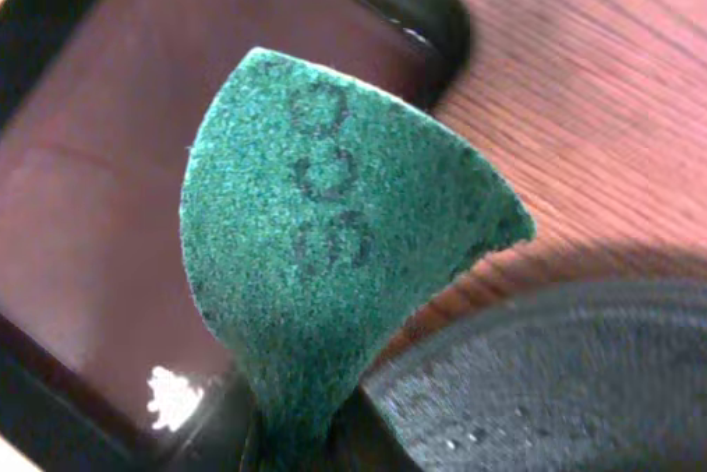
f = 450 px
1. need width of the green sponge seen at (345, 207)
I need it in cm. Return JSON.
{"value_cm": 4.8}
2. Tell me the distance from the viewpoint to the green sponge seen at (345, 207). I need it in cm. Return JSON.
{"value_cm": 6.7}
